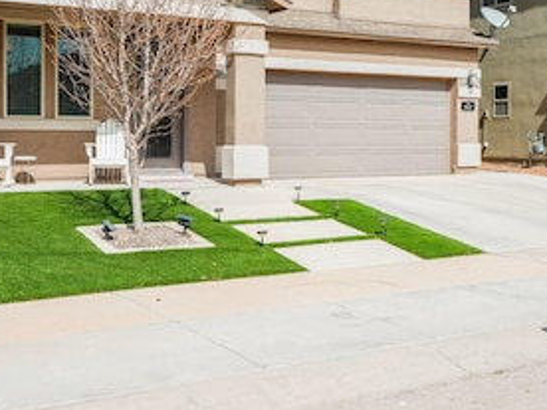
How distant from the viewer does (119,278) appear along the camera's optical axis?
9856 mm

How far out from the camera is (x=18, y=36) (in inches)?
640

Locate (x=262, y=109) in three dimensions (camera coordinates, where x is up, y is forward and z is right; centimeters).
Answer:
(190, 1657, -22)

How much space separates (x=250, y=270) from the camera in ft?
34.7

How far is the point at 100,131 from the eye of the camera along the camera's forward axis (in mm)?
15982

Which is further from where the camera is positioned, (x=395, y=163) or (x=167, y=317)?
(x=395, y=163)

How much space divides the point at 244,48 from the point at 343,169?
4.57m

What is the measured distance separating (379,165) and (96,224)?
9.19 metres

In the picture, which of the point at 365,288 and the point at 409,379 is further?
the point at 365,288

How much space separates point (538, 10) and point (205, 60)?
1634 cm

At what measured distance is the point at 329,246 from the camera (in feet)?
39.4

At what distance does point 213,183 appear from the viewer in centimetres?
1669

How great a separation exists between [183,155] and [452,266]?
7.94 meters

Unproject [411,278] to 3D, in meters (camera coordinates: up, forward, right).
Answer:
(-0.89, 10.38, 1.69)

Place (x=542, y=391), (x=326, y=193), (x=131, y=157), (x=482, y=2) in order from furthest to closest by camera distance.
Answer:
(x=482, y=2), (x=326, y=193), (x=131, y=157), (x=542, y=391)

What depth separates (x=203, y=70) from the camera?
1344cm

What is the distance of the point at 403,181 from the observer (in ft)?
62.4

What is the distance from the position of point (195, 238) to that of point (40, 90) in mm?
6449

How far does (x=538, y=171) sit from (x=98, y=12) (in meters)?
15.9

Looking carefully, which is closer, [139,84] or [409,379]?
[409,379]

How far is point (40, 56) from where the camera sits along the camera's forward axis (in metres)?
16.5

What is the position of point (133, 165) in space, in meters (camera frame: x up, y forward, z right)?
(0.56, 11.63, -1.93)

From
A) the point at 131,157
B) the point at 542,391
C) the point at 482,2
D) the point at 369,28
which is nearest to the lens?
the point at 542,391
